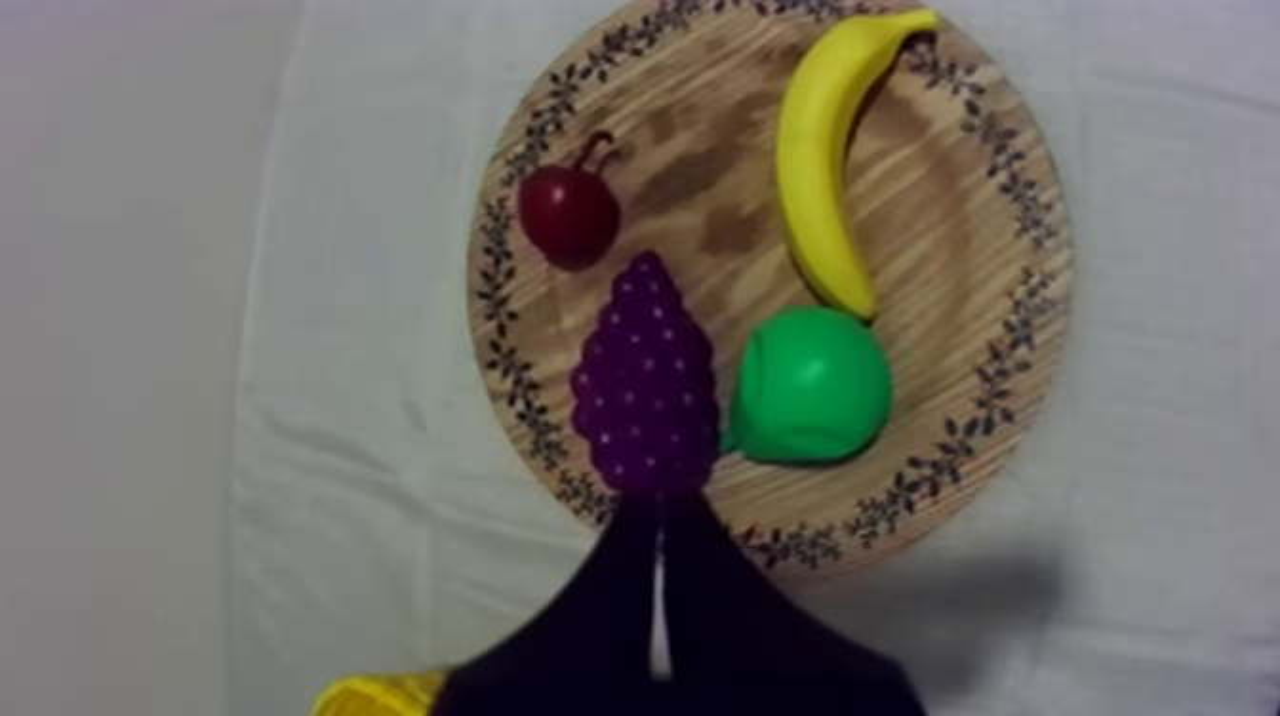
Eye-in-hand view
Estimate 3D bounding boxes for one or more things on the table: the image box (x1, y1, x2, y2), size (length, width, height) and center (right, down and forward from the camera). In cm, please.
- yellow object: [775, 10, 939, 320]; [15.8, 6.0, 4.3]; [10.1, -10.3, 33.7] cm

